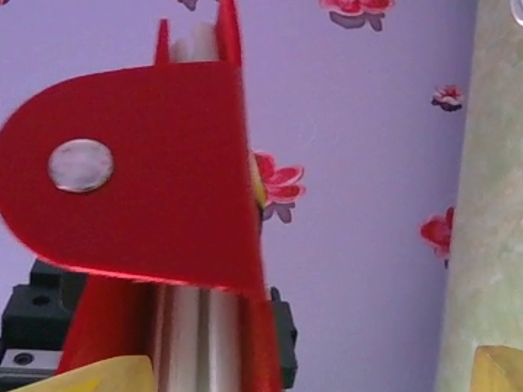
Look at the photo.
Suppose the image is mirrored across its vertical midline. Is the metal snap then right or left of centre?
=> right
If this photo were rotated 90 degrees clockwise, would the metal snap end up nearer the bottom or top?
=> top
